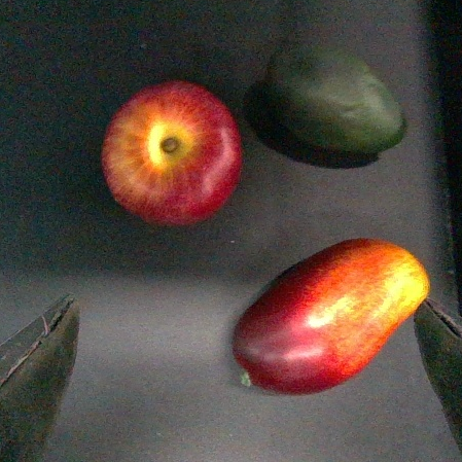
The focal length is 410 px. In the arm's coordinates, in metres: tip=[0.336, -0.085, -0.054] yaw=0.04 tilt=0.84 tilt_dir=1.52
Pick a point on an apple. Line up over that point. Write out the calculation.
Apple: at (172, 151)
Going straight down, the gripper lands at: (197, 335)
Offset right in the picture ≈ -0.020 m
Offset up in the picture ≈ 0.084 m
Picture right, in the arm's axes = (cos(yaw), sin(yaw)) = (cos(0.04), sin(0.04)) = (0.999, 0.040)
Picture up, in the arm's axes = (-sin(yaw), cos(yaw)) = (-0.040, 0.999)
Move = offset right × picture right + offset up × picture up = -0.020 × (0.999, 0.040) + 0.084 × (-0.040, 0.999) = (-0.023, 0.083) m
Target = tip + move = (0.336, -0.085) + (-0.023, 0.083) = (0.313, -0.002) m
Distance to move = √((-0.023)² + 0.083²) = 0.086 m
Lined up before moving (within 0.02 m)? 0.086 ≥ 0.02, so no
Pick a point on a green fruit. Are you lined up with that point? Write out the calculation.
Green fruit: at (335, 100)
Going straight down, the gripper lands at: (197, 335)
Offset right in the picture ≈ 0.072 m
Offset up in the picture ≈ 0.131 m
Picture right, in the arm's axes = (cos(yaw), sin(yaw)) = (cos(0.04), sin(0.04)) = (0.999, 0.040)
Picture up, in the arm's axes = (-sin(yaw), cos(yaw)) = (-0.040, 0.999)
Move = offset right × picture right + offset up × picture up = 0.072 × (0.999, 0.040) + 0.131 × (-0.040, 0.999) = (0.067, 0.134) m
Target = tip + move = (0.336, -0.085) + (0.067, 0.134) = (0.403, 0.049) m
Distance to move = √(0.067² + 0.134²) = 0.150 m
Lined up (within 0.02 m)? 0.150 ≥ 0.02, so no
